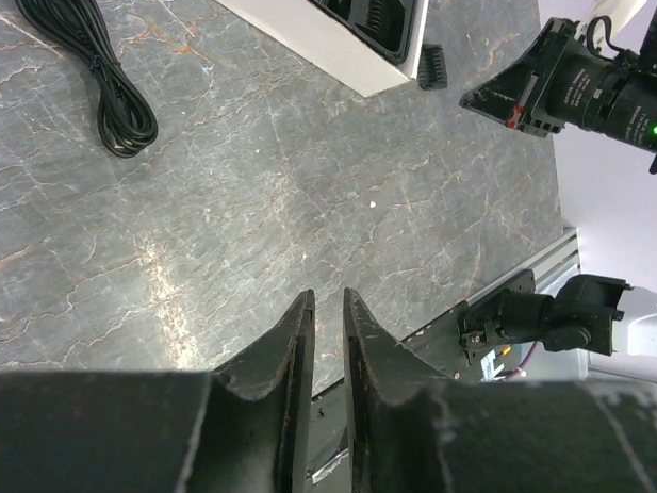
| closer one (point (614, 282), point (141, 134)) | point (141, 134) |
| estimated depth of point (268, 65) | 34 centimetres |
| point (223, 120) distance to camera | 31 centimetres |
